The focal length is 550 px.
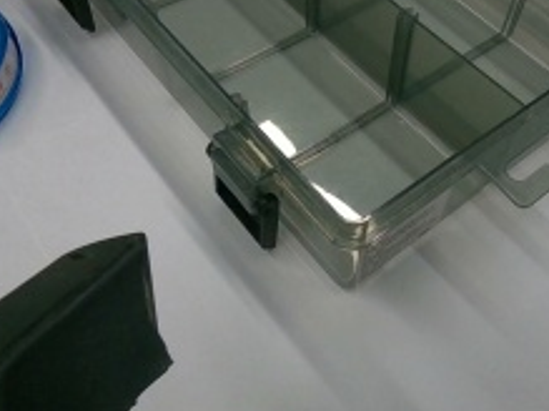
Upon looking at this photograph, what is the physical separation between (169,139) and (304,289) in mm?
74

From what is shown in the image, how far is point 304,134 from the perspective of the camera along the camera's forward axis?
19.3 cm

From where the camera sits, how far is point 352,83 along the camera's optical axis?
204 mm

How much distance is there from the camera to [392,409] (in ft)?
0.466

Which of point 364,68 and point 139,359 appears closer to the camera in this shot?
point 139,359

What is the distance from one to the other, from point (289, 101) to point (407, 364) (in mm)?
103

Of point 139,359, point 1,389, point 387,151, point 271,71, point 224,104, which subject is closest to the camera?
point 1,389

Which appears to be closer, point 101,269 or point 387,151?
point 101,269

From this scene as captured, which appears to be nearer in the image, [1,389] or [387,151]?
[1,389]

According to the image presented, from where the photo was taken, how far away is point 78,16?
217mm

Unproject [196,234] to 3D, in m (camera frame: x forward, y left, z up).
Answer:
(0.176, 0.023, -0.009)

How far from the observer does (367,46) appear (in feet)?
0.637

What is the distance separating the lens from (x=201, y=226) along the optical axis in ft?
0.581

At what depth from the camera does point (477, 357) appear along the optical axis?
0.147m

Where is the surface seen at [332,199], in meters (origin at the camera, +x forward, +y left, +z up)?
(0.178, -0.019, 0.002)

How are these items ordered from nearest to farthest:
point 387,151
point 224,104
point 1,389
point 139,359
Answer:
point 1,389, point 139,359, point 224,104, point 387,151

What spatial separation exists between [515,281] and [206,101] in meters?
0.107

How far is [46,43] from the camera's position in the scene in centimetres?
22.5

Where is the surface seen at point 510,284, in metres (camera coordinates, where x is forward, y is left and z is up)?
(0.158, -0.072, -0.024)

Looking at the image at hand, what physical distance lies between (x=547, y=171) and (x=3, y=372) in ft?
0.430

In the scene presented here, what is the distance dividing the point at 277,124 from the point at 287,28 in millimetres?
50

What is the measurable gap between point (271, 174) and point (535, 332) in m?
0.089

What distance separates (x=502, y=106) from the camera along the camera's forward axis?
0.488 feet
